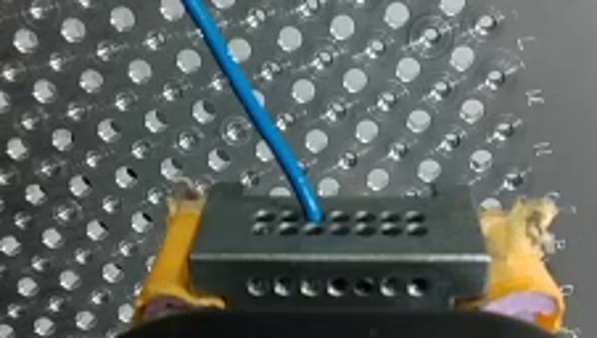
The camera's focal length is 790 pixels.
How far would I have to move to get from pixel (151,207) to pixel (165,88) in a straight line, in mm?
51

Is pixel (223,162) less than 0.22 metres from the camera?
No.

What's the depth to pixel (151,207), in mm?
328

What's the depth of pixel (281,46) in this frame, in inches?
11.6

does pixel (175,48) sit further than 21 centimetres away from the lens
Yes.

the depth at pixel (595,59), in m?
0.277

